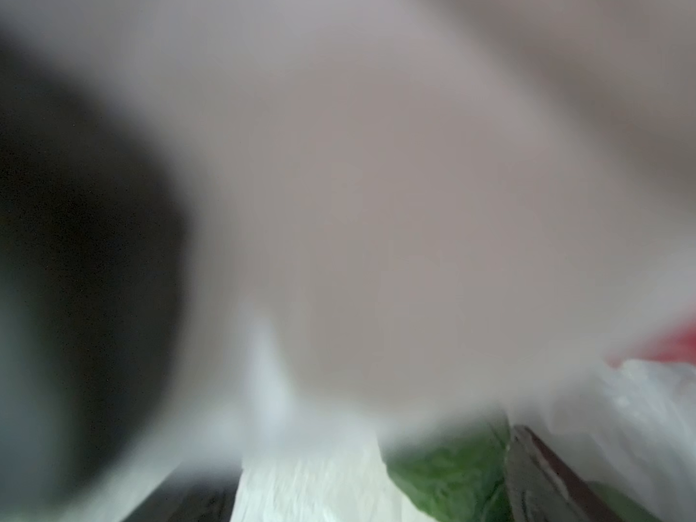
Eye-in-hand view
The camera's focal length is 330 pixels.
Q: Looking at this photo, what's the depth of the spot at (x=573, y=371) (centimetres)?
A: ~15 cm
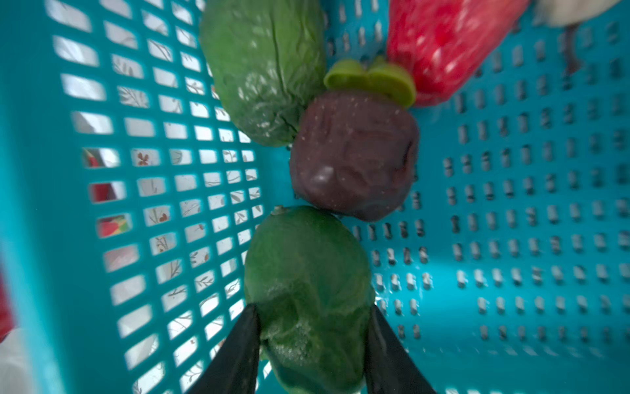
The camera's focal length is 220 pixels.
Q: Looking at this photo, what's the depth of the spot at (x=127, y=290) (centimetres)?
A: ~7 cm
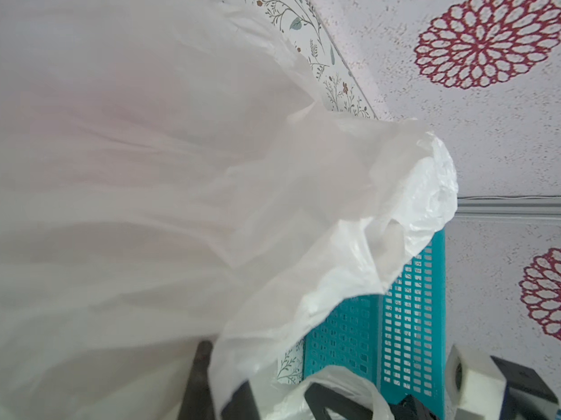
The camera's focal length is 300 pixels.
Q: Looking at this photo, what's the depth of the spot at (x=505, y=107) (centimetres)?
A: ~60 cm
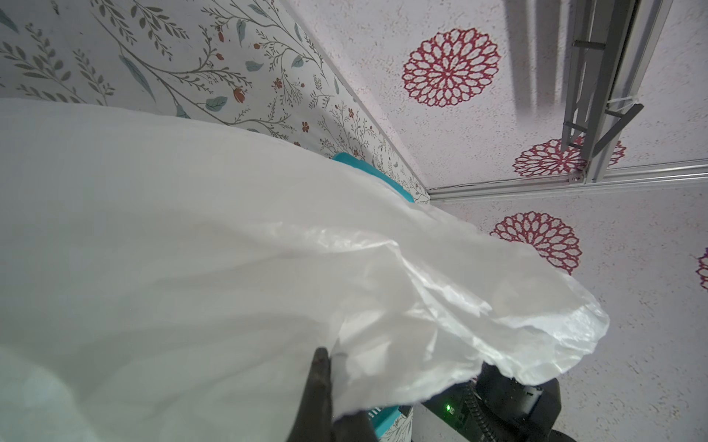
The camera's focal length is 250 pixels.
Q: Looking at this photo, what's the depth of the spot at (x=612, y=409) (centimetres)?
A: ~54 cm
